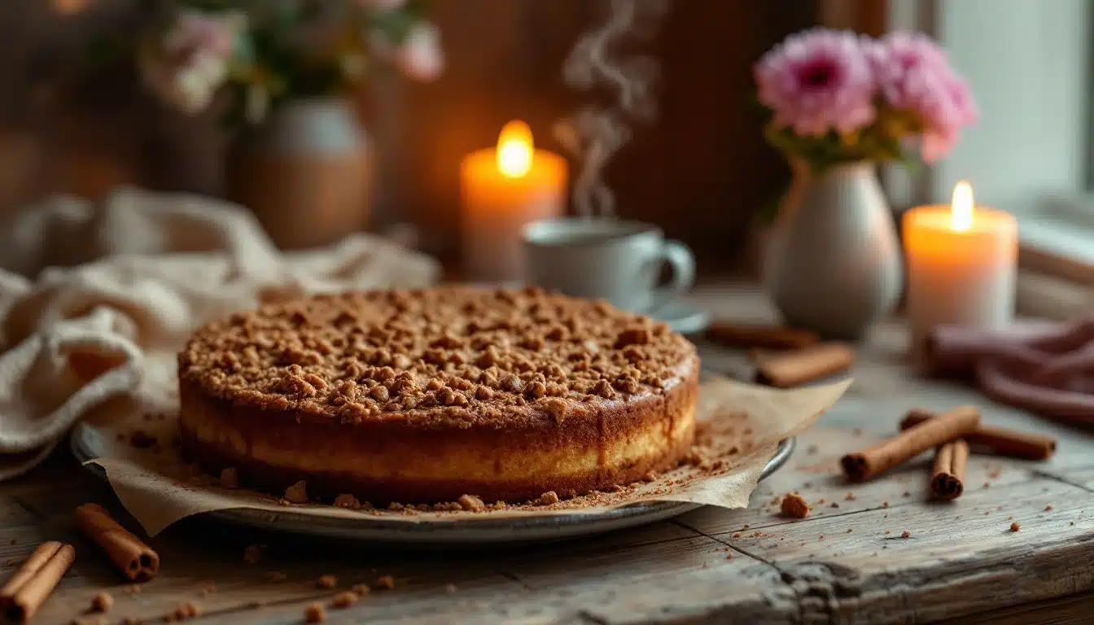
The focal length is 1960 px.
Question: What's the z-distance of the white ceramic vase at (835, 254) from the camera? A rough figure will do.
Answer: 120 centimeters

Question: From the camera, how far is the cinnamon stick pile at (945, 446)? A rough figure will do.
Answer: 97 centimeters

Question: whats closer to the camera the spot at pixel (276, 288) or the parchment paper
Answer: the parchment paper

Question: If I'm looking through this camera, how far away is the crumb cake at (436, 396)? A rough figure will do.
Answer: 85 centimeters

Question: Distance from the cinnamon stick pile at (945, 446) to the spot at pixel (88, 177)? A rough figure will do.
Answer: 70 centimeters

